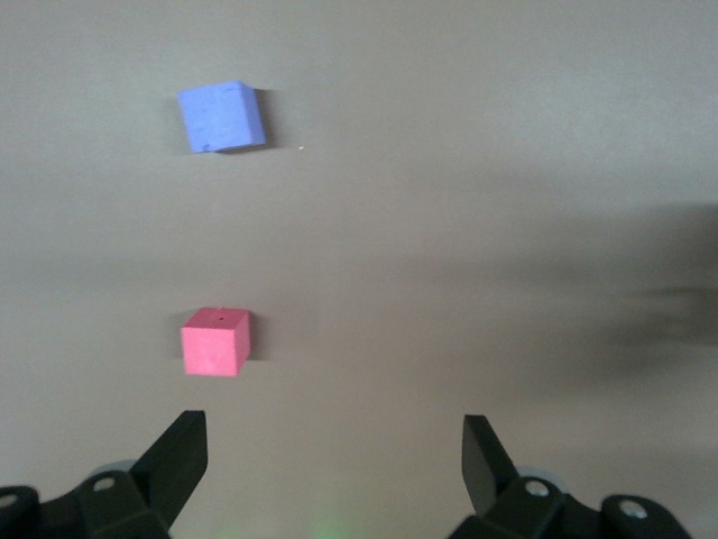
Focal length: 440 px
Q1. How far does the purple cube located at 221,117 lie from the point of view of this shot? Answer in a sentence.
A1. The distance between the lens and the purple cube located at 221,117 is 0.418m.

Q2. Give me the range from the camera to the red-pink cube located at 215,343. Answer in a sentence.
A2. From the lens, the red-pink cube located at 215,343 is about 0.488m away.

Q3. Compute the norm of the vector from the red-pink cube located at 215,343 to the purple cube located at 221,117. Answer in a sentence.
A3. A straight line from the red-pink cube located at 215,343 to the purple cube located at 221,117 would be 0.241m long.

